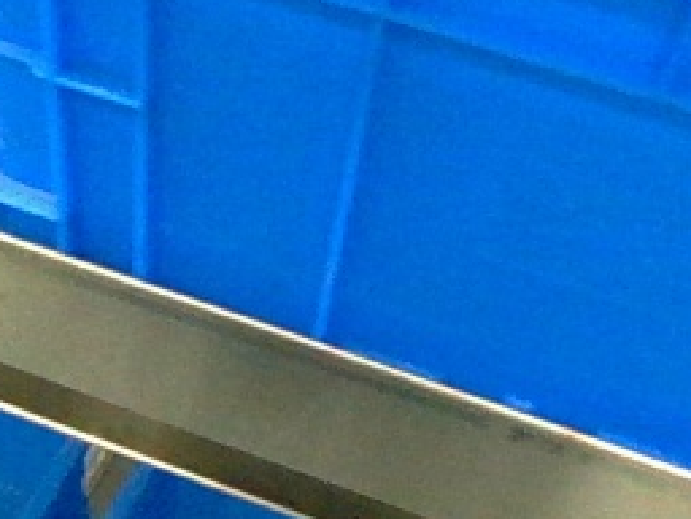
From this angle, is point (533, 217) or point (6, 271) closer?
point (533, 217)

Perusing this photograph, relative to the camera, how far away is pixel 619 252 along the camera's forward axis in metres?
0.304

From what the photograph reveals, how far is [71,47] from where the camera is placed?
322 millimetres

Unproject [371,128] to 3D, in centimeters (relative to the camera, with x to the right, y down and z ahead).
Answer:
(0.6, -3.5, 30.5)

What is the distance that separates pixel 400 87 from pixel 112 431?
0.622 ft

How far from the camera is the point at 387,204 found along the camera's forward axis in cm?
31.8

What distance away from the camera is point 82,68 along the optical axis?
325 mm

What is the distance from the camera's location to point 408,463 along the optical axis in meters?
0.368

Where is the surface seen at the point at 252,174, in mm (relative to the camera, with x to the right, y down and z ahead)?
(-28, -24, 327)

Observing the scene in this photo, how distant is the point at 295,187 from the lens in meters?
0.325

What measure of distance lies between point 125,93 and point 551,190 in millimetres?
125

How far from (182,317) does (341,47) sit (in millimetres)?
113

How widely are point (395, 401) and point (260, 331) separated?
0.050m

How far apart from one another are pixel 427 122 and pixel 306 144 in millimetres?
37

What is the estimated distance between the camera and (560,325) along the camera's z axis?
325 mm

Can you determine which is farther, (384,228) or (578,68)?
(384,228)

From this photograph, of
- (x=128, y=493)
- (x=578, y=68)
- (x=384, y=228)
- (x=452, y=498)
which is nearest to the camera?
(x=578, y=68)

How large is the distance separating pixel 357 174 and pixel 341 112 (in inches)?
0.77

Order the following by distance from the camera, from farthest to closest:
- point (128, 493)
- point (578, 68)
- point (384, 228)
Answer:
1. point (128, 493)
2. point (384, 228)
3. point (578, 68)

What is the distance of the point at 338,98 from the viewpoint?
0.993ft

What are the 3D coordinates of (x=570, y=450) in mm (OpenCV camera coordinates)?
(71, 61, 344)

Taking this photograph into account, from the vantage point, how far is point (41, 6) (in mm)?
313

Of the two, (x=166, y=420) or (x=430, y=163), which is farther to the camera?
(x=166, y=420)
